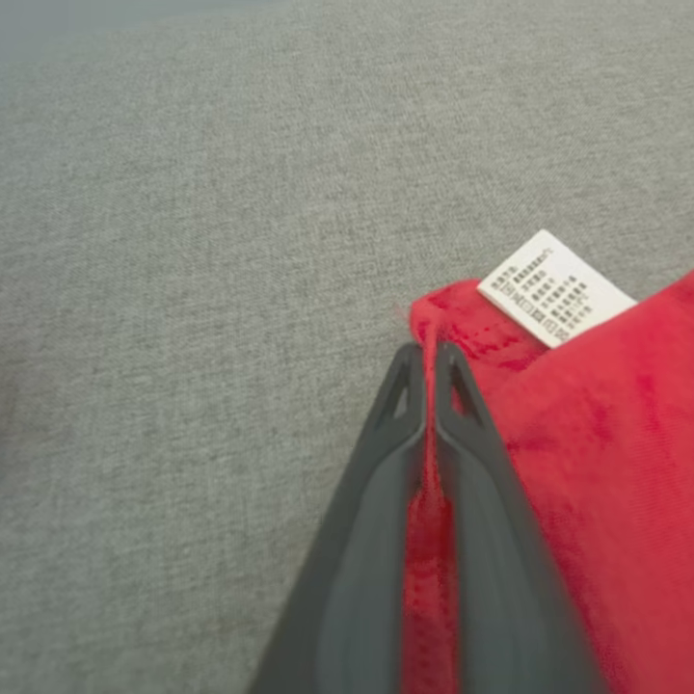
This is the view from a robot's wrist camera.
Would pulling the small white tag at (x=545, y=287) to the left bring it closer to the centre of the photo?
yes
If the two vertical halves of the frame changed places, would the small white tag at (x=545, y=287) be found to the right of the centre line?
no
